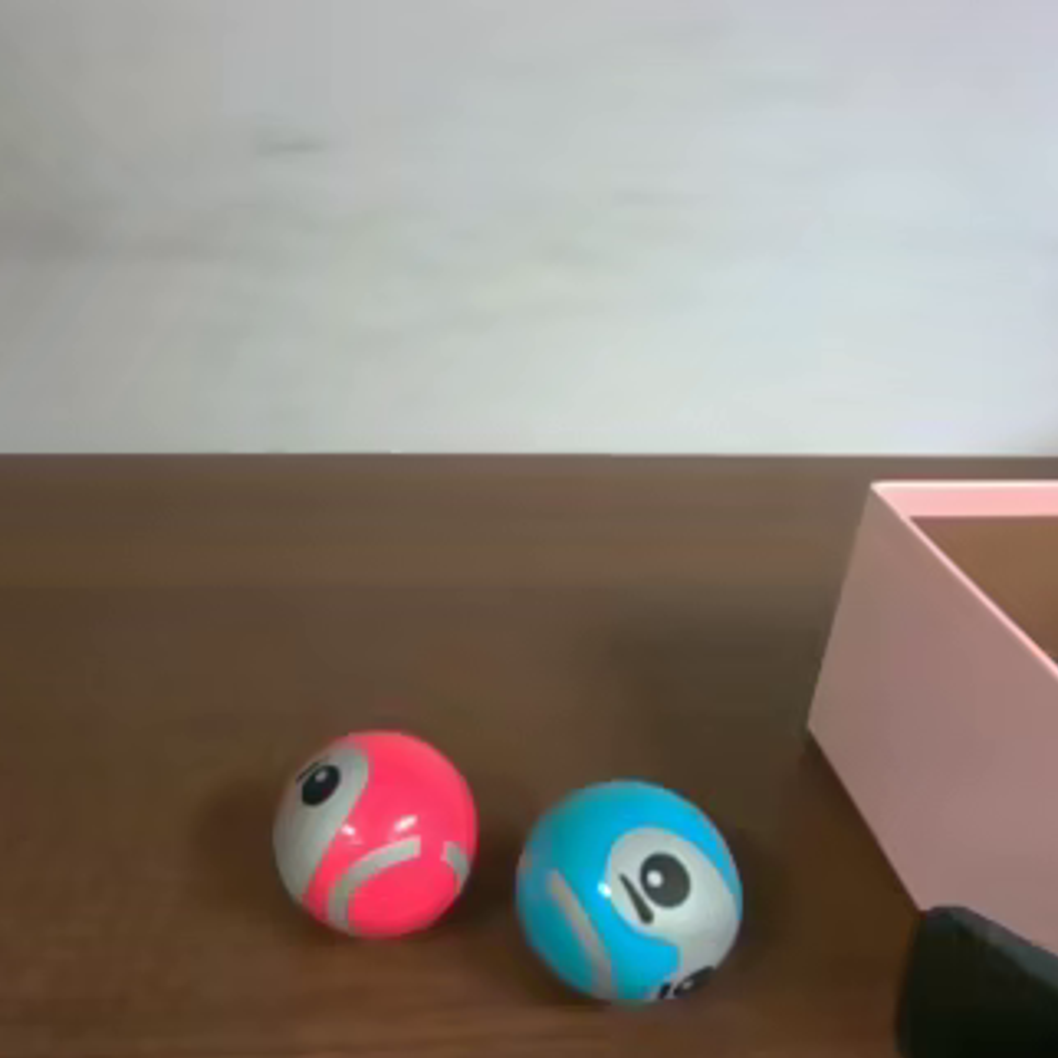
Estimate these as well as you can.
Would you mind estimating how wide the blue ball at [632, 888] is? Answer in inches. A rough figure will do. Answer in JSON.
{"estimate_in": 2}
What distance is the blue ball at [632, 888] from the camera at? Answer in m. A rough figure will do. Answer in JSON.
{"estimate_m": 0.27}
